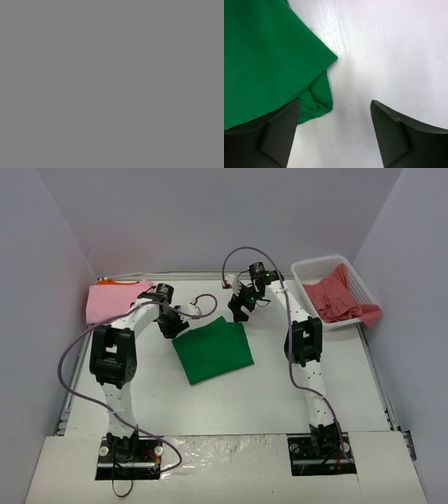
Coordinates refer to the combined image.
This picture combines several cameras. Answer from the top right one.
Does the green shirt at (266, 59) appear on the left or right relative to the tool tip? Left.
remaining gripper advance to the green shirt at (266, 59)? Approximately 3.5 in.
